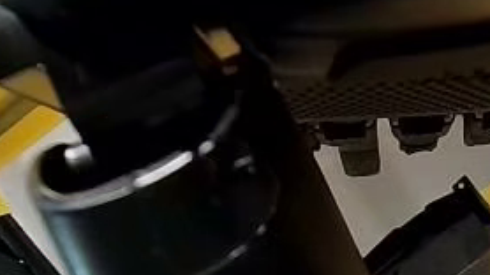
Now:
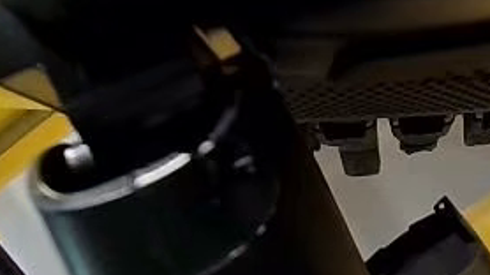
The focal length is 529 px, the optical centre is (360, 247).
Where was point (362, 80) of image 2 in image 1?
on the gripper
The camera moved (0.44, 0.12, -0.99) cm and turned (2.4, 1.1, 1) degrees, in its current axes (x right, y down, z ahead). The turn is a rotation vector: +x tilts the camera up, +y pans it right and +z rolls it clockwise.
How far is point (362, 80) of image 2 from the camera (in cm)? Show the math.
Same point in image 1: it moves with the camera, so can't triangulate
Depth ≈ 6.8 cm
